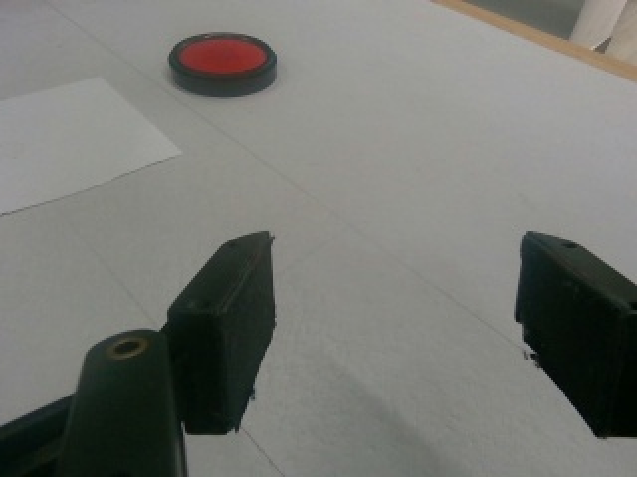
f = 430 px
The depth of the red disc seen at column 223, row 60 is twenty-nine centimetres.
The distance from the camera to pixel column 399, row 444 comes out to fourteen centimetres.
From the camera's viewpoint, the closer of pixel column 542, row 156 and pixel column 359, row 434 is pixel column 359, row 434.
The distance of the red disc seen at column 223, row 60 from pixel column 558, row 158 is about twenty-two centimetres.
Pixel column 335, row 124 is at a depth of twenty-six centimetres.
Measured in 3D, the distance from the sheet seen at column 26, row 150 to pixel column 335, row 124 is sixteen centimetres.
A string stretched from pixel column 399, row 444 to pixel column 460, row 239 would measure ten centimetres.
Relative to the camera, the sheet seen at column 26, row 150 is deeper than pixel column 460, row 239 by three centimetres.
